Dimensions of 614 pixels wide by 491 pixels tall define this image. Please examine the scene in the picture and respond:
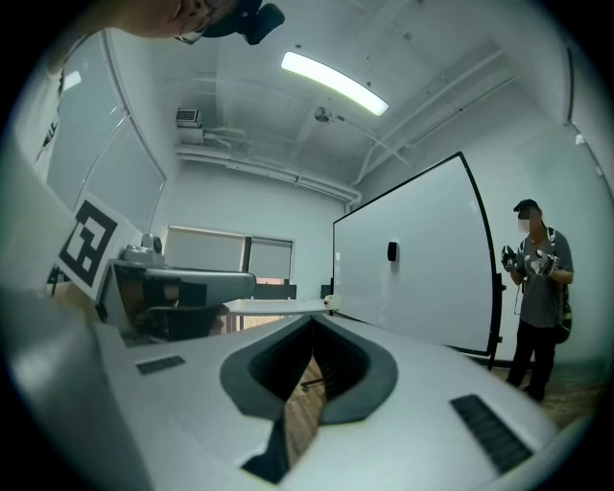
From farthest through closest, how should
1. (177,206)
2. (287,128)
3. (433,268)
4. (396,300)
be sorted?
(287,128) → (177,206) → (396,300) → (433,268)

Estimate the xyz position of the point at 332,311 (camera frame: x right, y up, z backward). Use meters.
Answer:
(0.196, -0.581, -1.187)

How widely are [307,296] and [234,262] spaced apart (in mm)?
1287

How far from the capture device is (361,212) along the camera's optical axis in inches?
40.57

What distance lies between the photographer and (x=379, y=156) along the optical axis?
2.26m

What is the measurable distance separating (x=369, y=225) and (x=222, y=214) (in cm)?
202.8

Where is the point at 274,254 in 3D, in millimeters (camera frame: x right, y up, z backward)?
(-547, -159, -2222)

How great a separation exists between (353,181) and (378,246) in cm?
250.2

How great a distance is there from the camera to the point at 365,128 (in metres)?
1.87

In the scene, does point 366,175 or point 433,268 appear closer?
point 433,268

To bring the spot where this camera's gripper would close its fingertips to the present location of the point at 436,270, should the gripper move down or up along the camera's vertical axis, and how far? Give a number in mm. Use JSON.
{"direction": "down", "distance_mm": 63}

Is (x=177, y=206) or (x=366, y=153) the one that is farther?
(x=366, y=153)

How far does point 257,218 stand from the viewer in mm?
2181

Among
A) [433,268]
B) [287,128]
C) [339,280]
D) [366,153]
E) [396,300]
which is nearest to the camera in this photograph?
[433,268]

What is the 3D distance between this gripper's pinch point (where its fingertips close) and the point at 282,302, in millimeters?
1870

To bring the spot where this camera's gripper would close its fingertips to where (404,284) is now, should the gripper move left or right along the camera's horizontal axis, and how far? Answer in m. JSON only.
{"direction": "right", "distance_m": 0.491}

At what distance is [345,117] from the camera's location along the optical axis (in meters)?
1.71

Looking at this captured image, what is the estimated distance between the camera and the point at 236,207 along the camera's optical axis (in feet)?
6.75

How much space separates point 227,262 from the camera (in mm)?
1919

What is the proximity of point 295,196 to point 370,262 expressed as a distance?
1.99 meters

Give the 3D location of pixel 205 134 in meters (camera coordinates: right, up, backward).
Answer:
(-1.430, 1.510, -1.450)

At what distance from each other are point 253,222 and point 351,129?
214.8 cm

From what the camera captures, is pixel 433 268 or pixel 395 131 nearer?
pixel 433 268

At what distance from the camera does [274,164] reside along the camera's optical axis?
6.492 feet

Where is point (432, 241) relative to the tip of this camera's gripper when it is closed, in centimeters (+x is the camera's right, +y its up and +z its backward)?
(56.7, 6.8, -44.2)

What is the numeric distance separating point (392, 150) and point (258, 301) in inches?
113.37

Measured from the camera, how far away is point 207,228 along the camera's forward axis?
1795 mm
